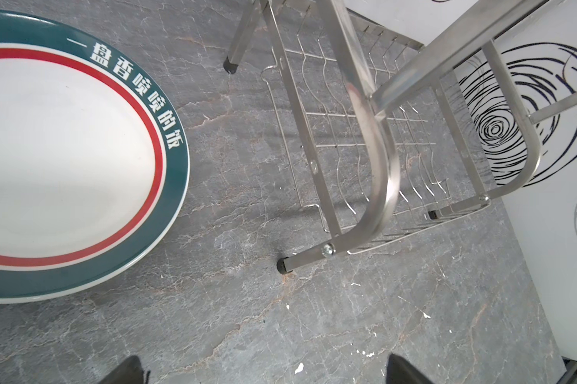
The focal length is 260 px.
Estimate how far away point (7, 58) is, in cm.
19.6
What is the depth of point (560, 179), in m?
0.567
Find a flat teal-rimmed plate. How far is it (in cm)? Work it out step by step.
Location: (37, 155)
Endpoints: (43, 18), (43, 299)
Size in the image = 299 − 18 = 281 px
Real size ≈ 20.1 cm
Distance = focal length × real size ÷ size in the image = 260 × 20.1 ÷ 281 = 18.6 cm
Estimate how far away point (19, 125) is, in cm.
19.2
